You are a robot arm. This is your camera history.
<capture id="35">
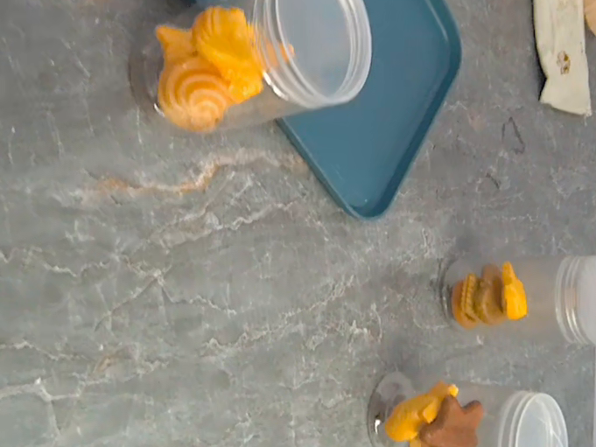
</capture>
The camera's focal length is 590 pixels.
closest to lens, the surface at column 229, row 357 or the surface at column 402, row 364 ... The surface at column 229, row 357
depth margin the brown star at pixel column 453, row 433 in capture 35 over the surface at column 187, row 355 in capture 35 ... 62 millimeters
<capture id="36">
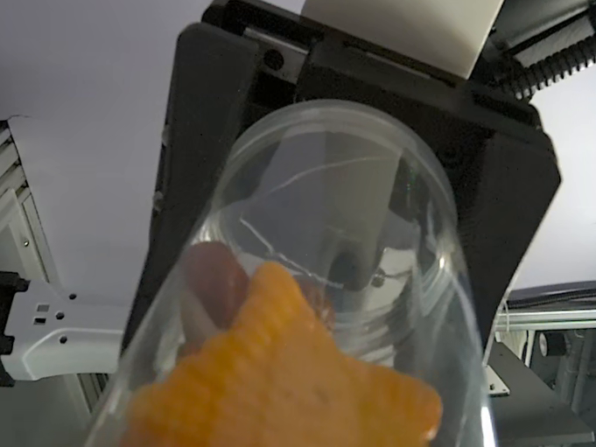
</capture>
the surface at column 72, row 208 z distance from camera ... 766 millimeters
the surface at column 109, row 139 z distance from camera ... 715 millimeters
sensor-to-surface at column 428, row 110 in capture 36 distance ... 132 millimeters
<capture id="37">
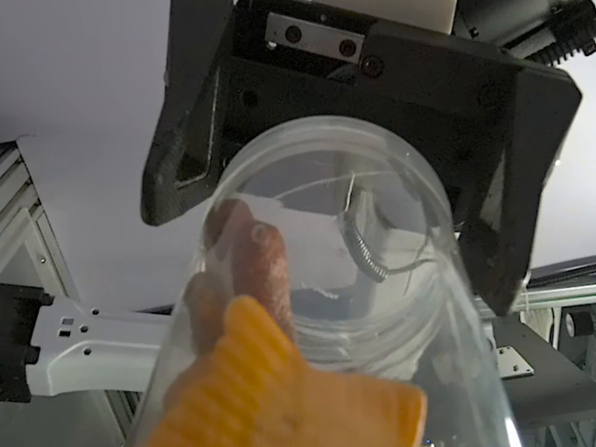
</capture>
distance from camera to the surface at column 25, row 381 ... 439 millimeters
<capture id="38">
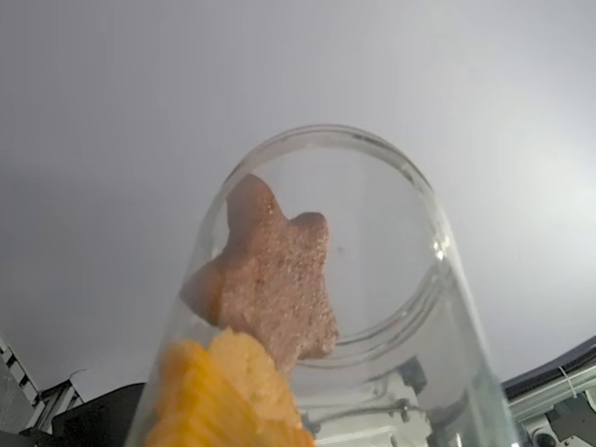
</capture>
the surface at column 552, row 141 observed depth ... 753 millimeters
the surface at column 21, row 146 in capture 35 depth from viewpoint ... 286 millimeters
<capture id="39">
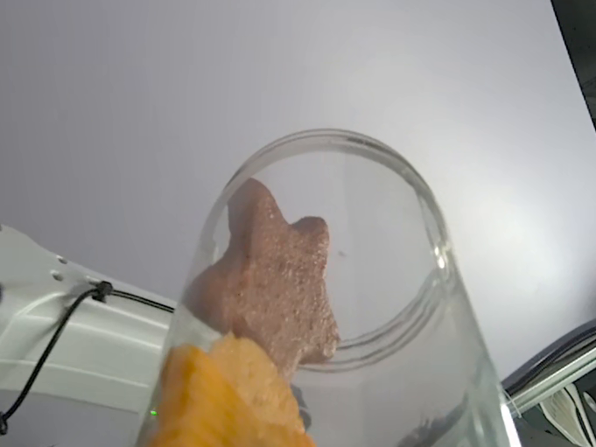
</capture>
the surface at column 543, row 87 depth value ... 822 millimeters
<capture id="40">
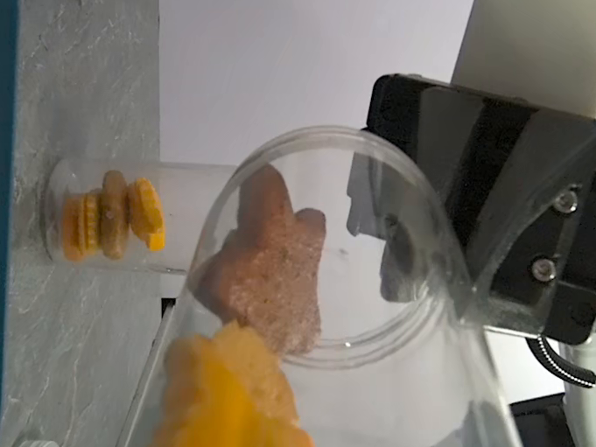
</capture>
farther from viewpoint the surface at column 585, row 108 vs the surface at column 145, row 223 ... The surface at column 145, row 223
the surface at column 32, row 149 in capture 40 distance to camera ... 304 millimeters
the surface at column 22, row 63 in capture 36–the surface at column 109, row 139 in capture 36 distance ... 122 millimeters
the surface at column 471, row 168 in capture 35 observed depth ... 556 millimeters
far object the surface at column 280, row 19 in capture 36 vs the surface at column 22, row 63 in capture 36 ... The surface at column 22, row 63 in capture 36
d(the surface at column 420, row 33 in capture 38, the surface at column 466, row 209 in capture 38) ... 219 millimeters
